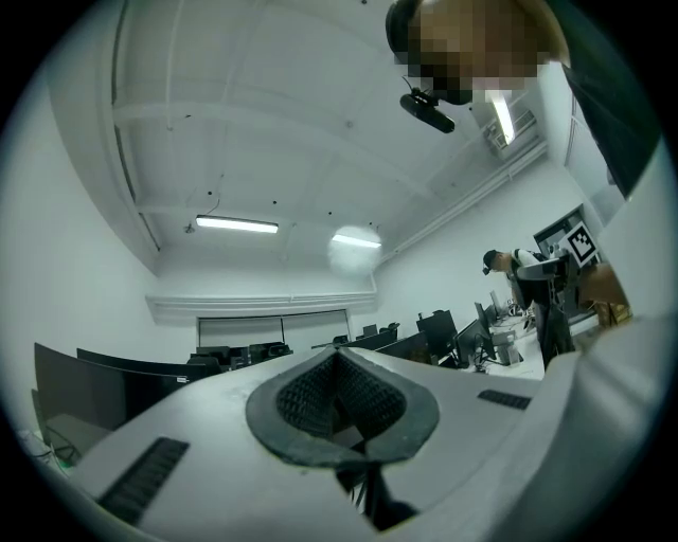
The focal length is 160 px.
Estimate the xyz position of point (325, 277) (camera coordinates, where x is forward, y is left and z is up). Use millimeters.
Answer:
(4108, 350, -202)

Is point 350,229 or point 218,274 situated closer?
point 218,274

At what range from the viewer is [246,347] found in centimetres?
284.7

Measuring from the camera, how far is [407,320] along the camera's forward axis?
3839mm

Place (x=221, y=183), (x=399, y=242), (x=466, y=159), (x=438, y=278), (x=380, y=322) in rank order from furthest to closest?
1. (x=380, y=322)
2. (x=399, y=242)
3. (x=438, y=278)
4. (x=466, y=159)
5. (x=221, y=183)

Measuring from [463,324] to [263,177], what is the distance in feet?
14.835

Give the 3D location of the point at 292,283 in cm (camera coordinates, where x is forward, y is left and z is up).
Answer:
(363.5, 108.1, -30.6)

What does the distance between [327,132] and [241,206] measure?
5.954ft

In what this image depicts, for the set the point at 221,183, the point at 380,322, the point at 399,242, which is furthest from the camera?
the point at 380,322

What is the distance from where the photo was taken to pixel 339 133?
1.722 metres

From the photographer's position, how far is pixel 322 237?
3.666 metres

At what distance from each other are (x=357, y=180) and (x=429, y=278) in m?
2.696

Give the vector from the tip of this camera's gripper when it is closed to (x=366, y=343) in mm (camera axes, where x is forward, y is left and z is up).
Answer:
(776, -150, -381)

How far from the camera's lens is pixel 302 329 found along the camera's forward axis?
3716 millimetres

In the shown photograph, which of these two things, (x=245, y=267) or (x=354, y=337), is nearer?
(x=245, y=267)

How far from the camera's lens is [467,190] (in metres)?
2.570

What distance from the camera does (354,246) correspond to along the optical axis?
4.307 meters

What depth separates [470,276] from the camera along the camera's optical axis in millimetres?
2719

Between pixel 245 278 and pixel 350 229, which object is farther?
pixel 350 229

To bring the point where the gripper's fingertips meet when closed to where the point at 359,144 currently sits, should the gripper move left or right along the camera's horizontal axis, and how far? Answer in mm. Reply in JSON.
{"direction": "right", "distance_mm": 280}

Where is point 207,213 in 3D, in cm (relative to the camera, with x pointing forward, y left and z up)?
(210.6, 217.3, 93.7)

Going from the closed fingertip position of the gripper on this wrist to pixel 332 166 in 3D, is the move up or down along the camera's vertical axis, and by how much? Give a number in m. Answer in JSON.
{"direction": "up", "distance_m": 1.634}

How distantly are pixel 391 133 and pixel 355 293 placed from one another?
11.372 feet

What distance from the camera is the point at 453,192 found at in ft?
9.209

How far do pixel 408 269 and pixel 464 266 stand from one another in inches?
54.57

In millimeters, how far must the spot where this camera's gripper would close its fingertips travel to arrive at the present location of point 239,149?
2536

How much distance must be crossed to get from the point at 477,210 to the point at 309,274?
13.415 feet
